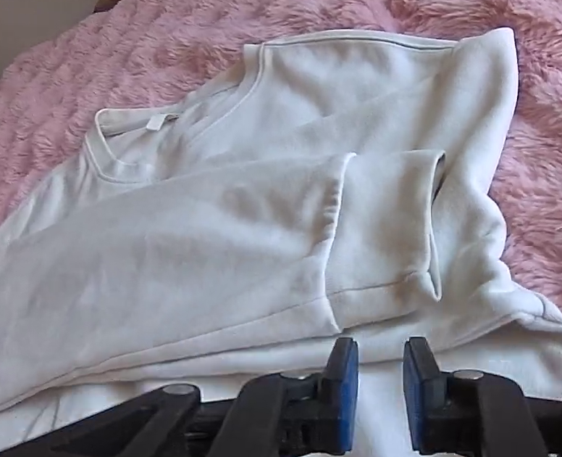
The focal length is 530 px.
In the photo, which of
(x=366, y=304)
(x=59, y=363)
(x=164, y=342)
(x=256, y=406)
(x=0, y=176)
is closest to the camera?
(x=256, y=406)

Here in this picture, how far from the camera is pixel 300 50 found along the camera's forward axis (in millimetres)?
402

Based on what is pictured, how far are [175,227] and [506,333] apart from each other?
0.206m

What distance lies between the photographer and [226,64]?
0.469 metres

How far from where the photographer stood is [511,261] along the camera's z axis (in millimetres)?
224

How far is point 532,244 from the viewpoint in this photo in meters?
0.222

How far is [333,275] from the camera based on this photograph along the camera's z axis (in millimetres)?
252

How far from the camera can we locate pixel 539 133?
25.8 centimetres

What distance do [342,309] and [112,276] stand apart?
0.167m

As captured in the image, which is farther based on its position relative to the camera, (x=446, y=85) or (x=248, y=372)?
(x=446, y=85)

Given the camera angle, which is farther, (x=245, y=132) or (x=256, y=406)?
(x=245, y=132)

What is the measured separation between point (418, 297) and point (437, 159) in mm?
78

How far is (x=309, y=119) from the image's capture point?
35.9 centimetres

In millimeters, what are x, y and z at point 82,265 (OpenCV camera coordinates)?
(-142, 26, 365)

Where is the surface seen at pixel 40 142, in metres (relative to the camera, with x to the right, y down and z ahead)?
(-0.280, -0.096, 0.572)

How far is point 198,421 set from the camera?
86mm

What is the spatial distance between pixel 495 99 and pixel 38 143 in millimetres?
499

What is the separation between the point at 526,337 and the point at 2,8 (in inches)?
80.18

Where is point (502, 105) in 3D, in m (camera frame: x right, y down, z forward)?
(0.118, -0.067, 0.268)

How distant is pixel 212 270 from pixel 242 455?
227 millimetres

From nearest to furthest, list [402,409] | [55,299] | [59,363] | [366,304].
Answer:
[402,409], [366,304], [59,363], [55,299]

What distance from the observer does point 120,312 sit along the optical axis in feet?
1.034

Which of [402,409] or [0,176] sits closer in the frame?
[402,409]
